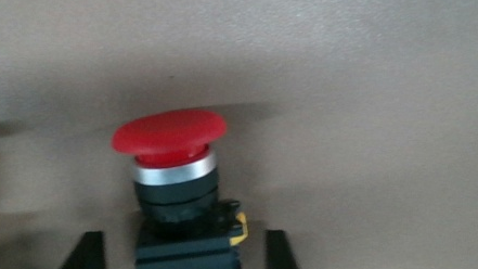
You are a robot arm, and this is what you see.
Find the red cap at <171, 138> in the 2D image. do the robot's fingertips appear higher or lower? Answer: The robot's fingertips are lower in the 2D image.
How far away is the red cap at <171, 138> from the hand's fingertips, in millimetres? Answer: The fingertips are 54 millimetres from the red cap at <171, 138>.
